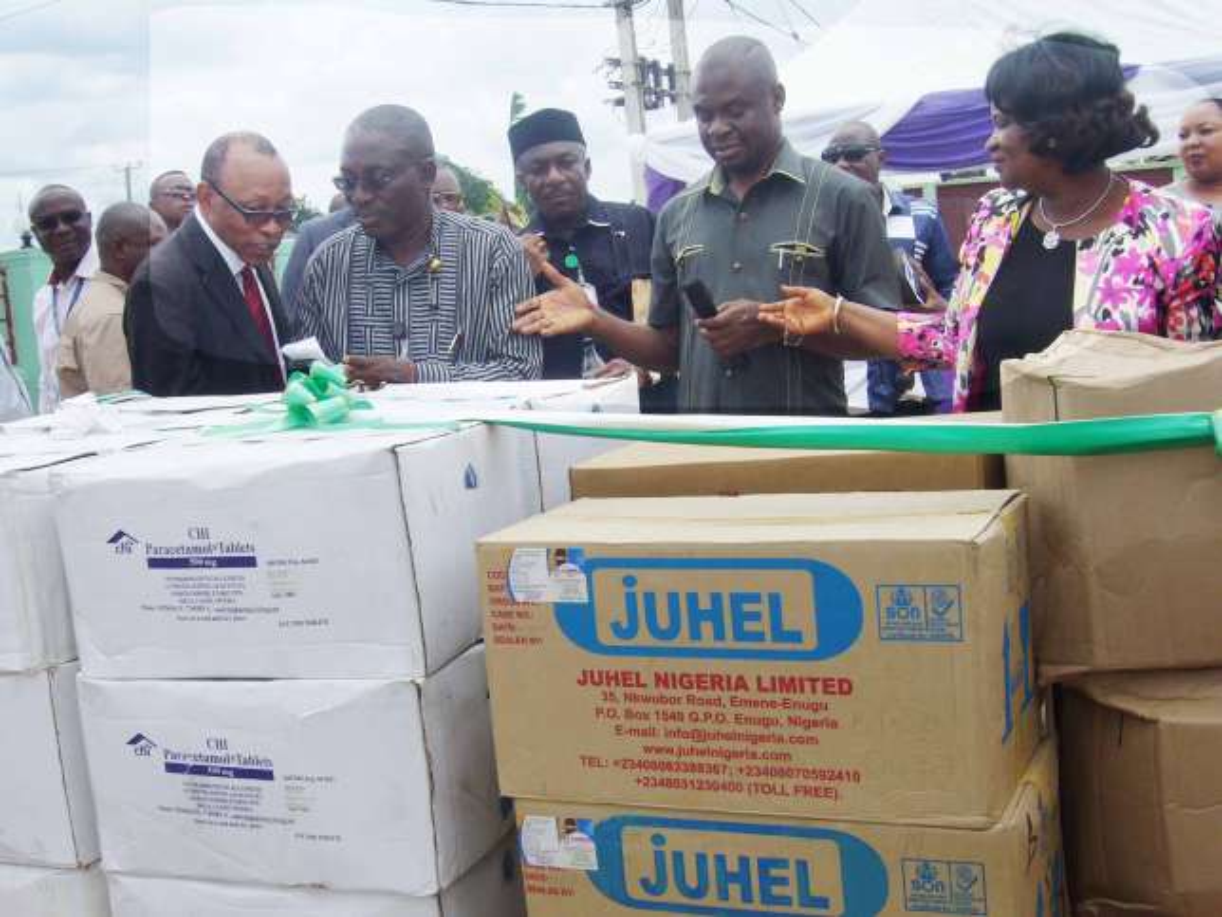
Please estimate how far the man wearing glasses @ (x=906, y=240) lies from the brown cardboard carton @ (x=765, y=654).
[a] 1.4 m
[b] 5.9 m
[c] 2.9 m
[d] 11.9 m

[c] 2.9 m

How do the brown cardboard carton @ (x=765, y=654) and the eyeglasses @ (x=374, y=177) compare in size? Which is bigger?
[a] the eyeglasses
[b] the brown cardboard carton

[b] the brown cardboard carton

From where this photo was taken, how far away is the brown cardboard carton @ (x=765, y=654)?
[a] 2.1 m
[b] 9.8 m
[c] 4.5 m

[a] 2.1 m

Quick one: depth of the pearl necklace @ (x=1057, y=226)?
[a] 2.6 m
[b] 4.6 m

[a] 2.6 m

